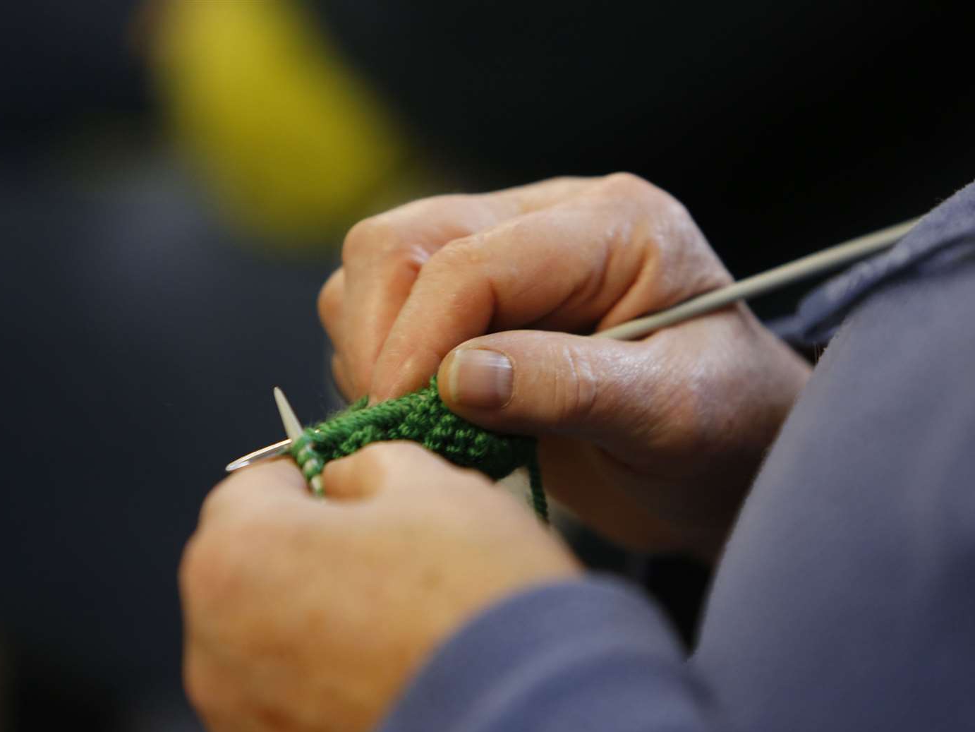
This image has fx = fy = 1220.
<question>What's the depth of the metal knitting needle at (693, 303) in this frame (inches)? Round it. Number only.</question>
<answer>11</answer>
